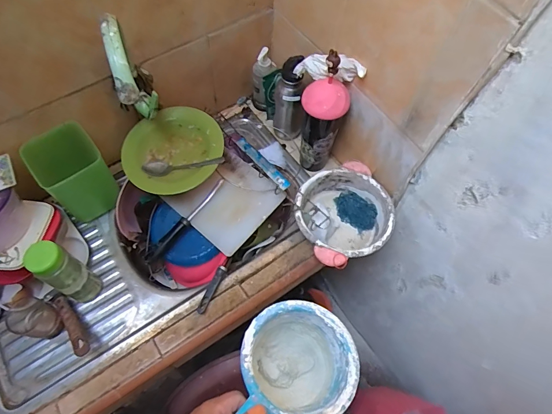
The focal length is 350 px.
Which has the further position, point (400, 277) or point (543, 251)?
point (400, 277)

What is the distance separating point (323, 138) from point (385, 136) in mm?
130

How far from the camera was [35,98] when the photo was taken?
2.346 ft

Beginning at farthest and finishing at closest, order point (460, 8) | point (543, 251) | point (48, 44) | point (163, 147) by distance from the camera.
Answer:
point (163, 147) > point (48, 44) > point (543, 251) > point (460, 8)

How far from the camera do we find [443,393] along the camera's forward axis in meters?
1.085

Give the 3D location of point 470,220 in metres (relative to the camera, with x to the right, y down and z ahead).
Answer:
(0.334, 0.023, 0.647)

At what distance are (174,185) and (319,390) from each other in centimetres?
46.8

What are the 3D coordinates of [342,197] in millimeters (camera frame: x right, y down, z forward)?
(152, -22, 842)

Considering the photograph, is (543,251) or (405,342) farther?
(405,342)

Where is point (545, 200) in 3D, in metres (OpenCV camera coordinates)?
(0.367, -0.009, 0.519)

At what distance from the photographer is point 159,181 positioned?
732 mm

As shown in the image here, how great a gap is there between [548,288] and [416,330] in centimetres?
49.9

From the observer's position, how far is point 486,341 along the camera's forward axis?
2.641ft

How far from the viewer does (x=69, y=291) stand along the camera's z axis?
28.59 inches

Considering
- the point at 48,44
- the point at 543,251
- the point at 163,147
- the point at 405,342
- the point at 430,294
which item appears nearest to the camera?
the point at 543,251

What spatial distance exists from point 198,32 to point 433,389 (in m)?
1.184

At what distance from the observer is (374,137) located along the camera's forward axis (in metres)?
0.752

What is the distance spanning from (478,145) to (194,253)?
1.813 feet

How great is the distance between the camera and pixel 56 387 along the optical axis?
2.235ft

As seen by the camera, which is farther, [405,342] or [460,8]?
[405,342]

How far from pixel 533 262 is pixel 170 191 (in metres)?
0.646

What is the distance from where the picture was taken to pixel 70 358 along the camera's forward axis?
0.699 m

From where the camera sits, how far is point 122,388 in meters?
0.673
